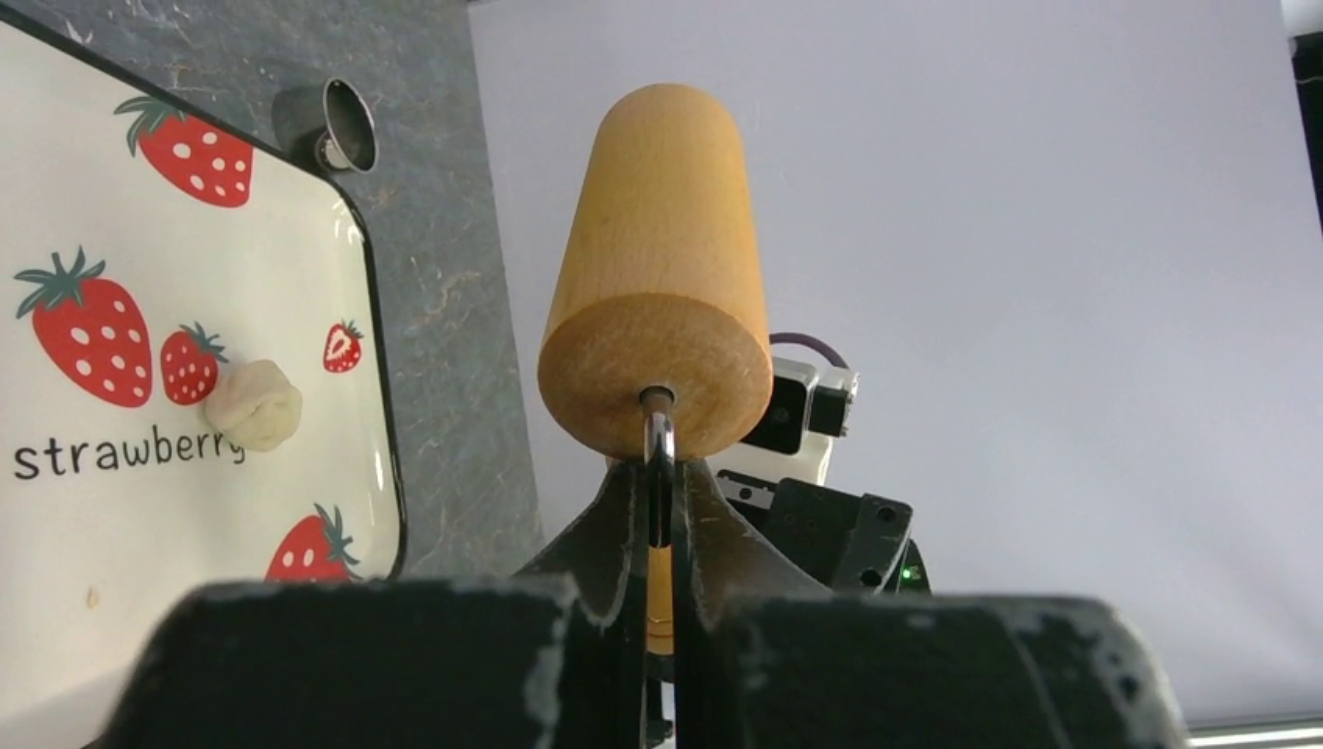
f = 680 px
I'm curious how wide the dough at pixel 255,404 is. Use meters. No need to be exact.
approximately 0.04 m
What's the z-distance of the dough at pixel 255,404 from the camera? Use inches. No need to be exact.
approximately 12 in
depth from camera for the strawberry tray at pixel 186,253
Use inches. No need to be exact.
approximately 13 in
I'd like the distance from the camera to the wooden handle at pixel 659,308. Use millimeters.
approximately 119 mm
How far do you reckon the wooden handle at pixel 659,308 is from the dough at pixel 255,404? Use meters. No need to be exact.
approximately 0.27 m
